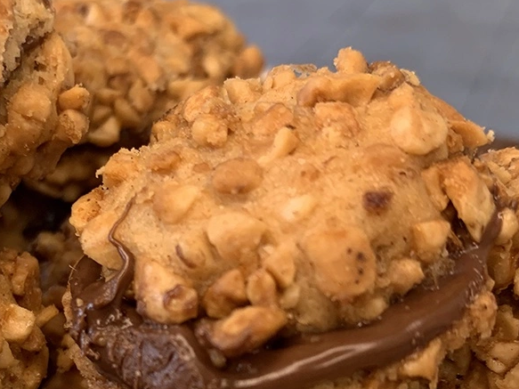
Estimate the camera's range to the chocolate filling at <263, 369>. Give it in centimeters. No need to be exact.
14
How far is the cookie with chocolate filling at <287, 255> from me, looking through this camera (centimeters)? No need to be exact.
14
